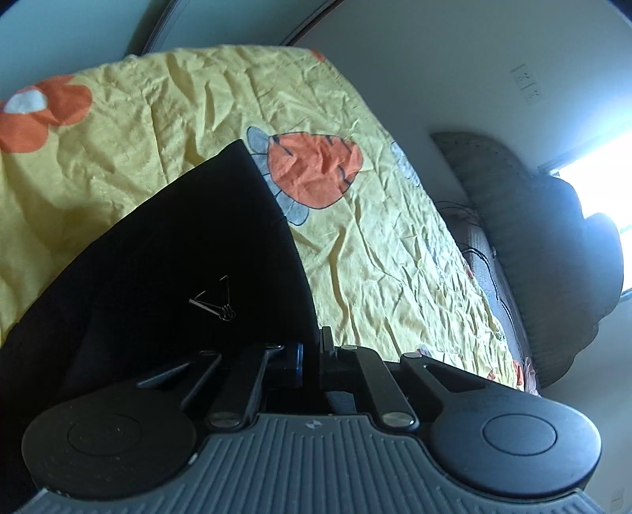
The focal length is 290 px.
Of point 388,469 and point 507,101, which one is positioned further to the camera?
point 507,101

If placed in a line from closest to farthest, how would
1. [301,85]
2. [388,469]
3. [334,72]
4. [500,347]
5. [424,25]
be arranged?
[388,469] < [301,85] < [334,72] < [500,347] < [424,25]

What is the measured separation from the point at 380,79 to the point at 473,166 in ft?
1.822

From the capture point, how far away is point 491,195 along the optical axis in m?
1.148

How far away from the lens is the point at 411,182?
54.4cm

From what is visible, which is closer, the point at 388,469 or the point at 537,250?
the point at 388,469

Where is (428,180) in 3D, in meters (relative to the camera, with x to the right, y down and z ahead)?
(0.532, -0.393, 1.244)

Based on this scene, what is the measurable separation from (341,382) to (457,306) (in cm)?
47.5

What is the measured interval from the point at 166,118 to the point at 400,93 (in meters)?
1.192

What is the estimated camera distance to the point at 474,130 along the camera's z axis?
103.2 cm

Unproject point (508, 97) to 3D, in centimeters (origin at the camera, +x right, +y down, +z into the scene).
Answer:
(82.3, -70.7, 88.2)

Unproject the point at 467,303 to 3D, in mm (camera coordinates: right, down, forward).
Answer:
(326, 79, 559)

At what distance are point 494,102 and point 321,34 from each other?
0.803 metres

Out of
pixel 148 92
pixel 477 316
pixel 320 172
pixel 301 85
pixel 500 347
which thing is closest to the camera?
pixel 148 92

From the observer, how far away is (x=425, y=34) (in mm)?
865

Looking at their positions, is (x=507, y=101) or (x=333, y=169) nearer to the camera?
(x=333, y=169)

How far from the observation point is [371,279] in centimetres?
31.0

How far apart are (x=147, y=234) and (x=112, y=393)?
95 millimetres

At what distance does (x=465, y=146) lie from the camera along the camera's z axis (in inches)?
42.37

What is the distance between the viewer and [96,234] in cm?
12.6

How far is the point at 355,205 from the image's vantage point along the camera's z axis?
33.5 centimetres

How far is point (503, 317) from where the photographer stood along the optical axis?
3.199ft

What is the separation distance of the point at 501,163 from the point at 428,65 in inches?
20.74
